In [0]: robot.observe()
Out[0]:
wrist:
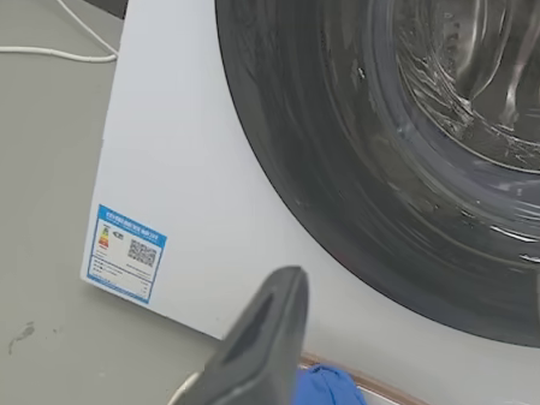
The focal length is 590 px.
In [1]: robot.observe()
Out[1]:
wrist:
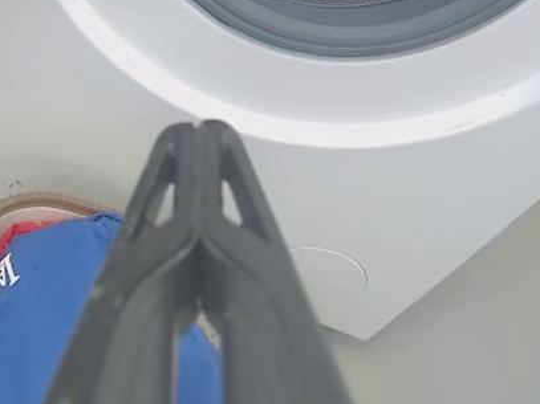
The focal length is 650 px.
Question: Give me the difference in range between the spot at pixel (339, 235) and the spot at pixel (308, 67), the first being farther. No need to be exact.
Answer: 12 cm.

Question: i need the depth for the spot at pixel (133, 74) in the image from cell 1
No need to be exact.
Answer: 52 cm.

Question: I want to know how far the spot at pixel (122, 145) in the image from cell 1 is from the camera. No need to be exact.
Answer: 57 cm.

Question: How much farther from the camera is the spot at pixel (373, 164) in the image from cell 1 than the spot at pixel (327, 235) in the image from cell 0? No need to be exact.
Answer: 8 cm.

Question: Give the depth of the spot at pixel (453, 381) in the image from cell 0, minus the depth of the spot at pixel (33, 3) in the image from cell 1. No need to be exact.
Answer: 12 cm.

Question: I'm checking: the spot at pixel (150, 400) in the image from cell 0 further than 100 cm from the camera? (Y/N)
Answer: N.

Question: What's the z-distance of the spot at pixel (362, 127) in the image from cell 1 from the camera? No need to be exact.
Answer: 57 cm.

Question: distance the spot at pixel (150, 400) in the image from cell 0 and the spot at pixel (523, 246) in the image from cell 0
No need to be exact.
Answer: 41 cm.

